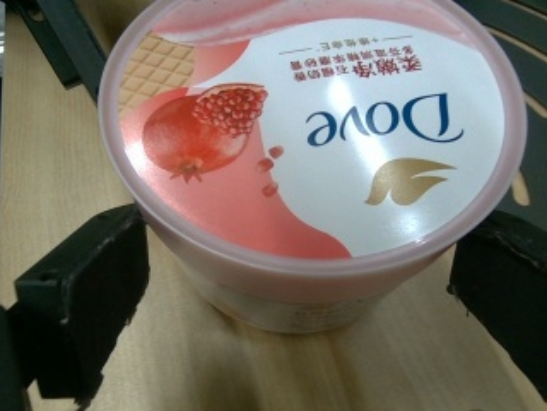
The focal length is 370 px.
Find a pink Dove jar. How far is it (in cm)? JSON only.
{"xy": [311, 120], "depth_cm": 7.1}
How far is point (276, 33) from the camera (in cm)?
8.0
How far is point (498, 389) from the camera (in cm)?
13.3
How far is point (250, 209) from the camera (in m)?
0.07
